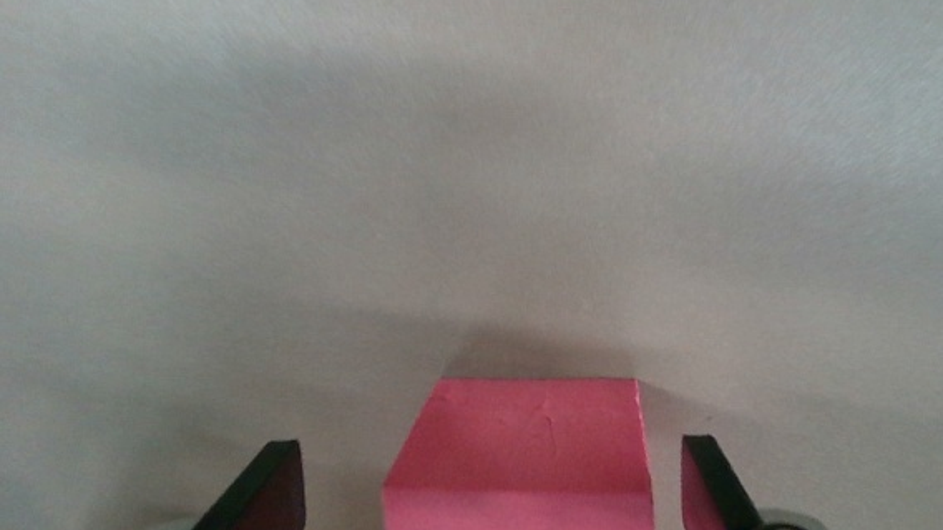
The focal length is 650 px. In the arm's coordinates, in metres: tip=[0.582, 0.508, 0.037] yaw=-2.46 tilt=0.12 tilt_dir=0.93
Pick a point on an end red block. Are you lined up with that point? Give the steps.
End red block: at (517, 479)
Spot straight below the gripper: (493, 449)
Offset right in the picture: about 0.010 m
Offset up in the picture: about 0.006 m (as if seen from straight overhead; perspective puts the point's pixel below the landing spot)
Picture right, in the arm's axes = (cos(yaw), sin(yaw)) = (cos(-2.46), sin(-2.46)) = (-0.777, -0.630)
Picture up, in the arm's axes = (-sin(yaw), cos(yaw)) = (0.630, -0.777)
Move = offset right * picture right + offset up * picture up = 0.010 * (-0.777, -0.630) + 0.006 * (0.630, -0.777) = (-0.004, -0.011) m
New position = tip + move = (0.582, 0.508) + (-0.004, -0.011) = (0.578, 0.497) m
Length of the move = sqrt((-0.004)^2 + (-0.011)^2) = 0.012 m
Lined up (within 0.02 m)? 0.012 < 0.02, so yes
